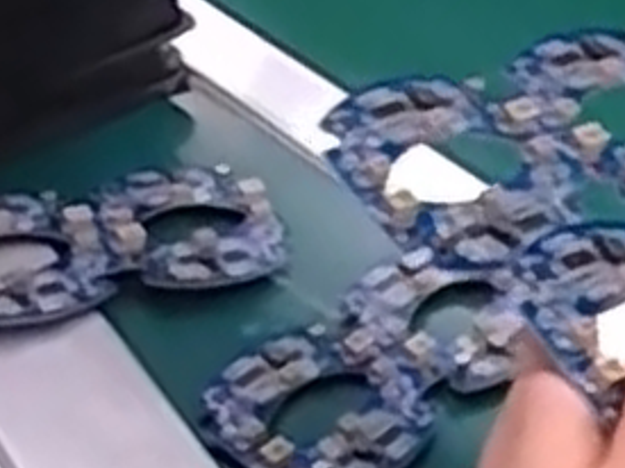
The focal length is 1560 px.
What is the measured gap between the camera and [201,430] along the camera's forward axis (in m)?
0.477

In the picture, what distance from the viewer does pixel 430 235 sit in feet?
1.240

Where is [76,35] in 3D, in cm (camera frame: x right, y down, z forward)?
(-8.6, -7.3, 57.6)

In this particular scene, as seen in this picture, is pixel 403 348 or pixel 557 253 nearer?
pixel 557 253

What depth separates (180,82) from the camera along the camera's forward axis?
2.043 feet

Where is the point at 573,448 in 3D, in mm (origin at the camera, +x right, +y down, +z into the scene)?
(55, 45, 325)

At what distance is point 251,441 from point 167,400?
0.100 ft

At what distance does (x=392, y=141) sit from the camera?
40.1cm

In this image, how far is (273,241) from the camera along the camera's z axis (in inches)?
21.26

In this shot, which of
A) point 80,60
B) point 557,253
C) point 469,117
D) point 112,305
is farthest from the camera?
point 80,60

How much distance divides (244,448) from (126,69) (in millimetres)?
192

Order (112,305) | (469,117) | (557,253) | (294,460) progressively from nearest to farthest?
(557,253), (469,117), (294,460), (112,305)

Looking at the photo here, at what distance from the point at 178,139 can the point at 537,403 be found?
32.4 cm

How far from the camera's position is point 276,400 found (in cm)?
48.5

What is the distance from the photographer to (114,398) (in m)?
0.480

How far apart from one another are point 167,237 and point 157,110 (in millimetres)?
100

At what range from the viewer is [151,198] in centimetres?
54.8

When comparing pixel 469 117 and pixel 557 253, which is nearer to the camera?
pixel 557 253

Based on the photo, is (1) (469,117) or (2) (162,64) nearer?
(1) (469,117)

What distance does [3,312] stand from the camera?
0.493m

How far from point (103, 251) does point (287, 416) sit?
0.294 ft

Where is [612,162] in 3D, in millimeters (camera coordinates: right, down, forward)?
(81, -19, 417)

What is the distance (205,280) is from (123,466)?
88 mm
